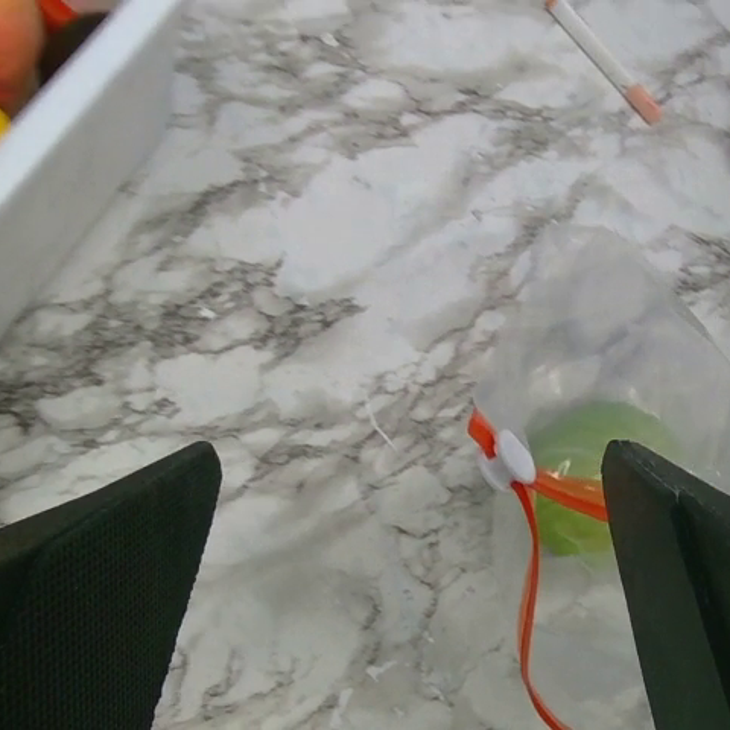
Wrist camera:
Would moving the gripper 300 mm in its pointing direction leave it still before the bag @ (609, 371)? Answer yes or no.
No.
Which way should the end effector shift to line up with the bag, left or right?
Right.
